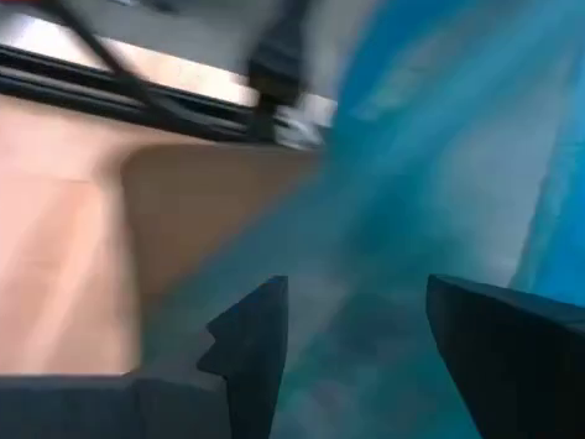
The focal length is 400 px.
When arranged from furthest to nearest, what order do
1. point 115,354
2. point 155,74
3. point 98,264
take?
point 155,74 → point 98,264 → point 115,354

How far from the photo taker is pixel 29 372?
33.8 cm

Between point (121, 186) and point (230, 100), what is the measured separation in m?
0.238

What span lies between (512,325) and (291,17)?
481mm

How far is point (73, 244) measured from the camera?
419 millimetres

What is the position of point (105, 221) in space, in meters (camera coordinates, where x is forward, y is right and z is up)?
(0.445, -0.201, -0.003)

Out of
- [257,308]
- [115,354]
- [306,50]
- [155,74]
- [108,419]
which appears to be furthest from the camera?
[155,74]

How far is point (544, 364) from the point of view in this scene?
5.8 centimetres

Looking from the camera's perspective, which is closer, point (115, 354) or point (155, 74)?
point (115, 354)

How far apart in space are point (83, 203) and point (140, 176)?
72 millimetres

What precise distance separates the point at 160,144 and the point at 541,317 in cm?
53.6

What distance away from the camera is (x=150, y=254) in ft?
1.423

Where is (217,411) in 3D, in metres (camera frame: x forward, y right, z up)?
(0.061, -0.011, -0.029)

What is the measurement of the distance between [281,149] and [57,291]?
0.342 meters

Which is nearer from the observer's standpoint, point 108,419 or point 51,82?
point 108,419

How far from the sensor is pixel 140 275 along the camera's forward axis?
1.364ft

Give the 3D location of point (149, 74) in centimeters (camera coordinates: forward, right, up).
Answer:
(62.8, -21.9, 22.2)

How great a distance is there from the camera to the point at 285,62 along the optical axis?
0.486m

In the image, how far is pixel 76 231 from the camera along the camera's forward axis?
429 mm

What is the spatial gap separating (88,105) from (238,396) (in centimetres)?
56.1

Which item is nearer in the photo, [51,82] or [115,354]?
[115,354]

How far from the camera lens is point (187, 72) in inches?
25.88

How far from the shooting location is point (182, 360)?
0.065 meters
